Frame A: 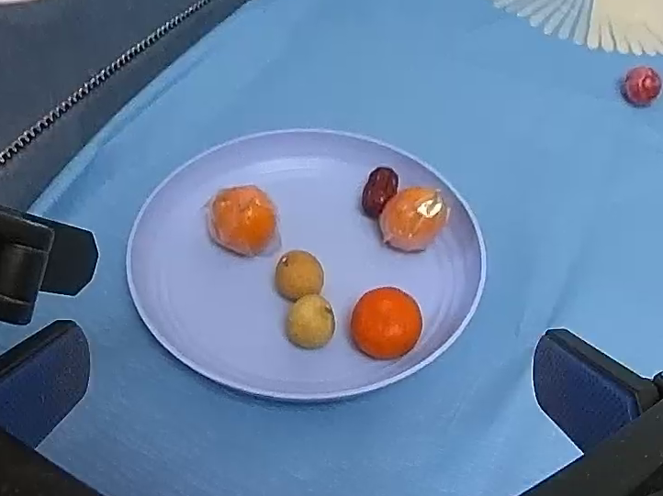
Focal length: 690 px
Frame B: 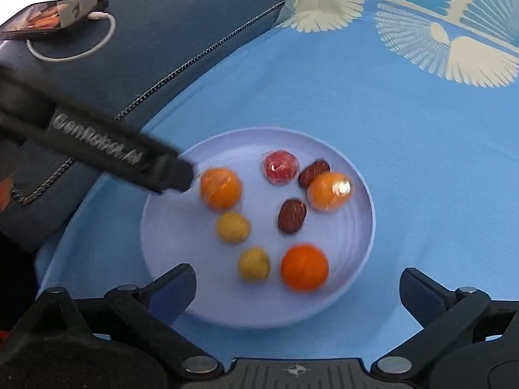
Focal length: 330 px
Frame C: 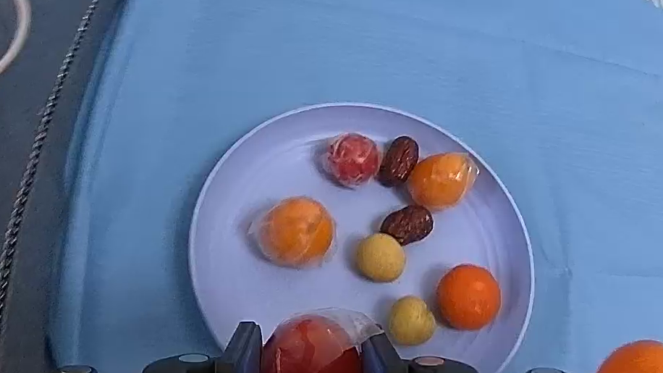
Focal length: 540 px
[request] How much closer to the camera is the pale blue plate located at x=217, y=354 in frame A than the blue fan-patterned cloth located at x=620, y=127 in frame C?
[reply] 5.3 cm
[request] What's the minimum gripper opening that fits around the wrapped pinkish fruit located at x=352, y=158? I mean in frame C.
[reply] Around 3.4 cm
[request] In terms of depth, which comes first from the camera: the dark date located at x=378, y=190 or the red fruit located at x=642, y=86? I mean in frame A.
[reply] The dark date
